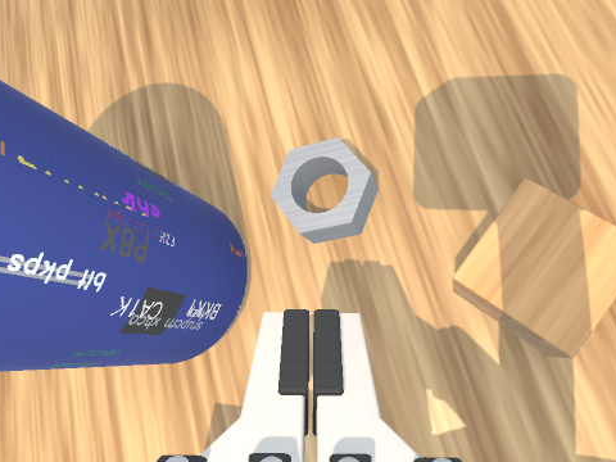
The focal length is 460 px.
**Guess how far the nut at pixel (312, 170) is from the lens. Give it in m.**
0.171 meters

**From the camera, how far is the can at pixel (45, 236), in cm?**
8.9 centimeters

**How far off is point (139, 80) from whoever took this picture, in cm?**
22.1 centimeters

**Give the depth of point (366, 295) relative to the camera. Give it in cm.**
16.2 centimeters

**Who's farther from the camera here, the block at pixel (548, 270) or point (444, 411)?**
point (444, 411)

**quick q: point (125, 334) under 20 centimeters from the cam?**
yep

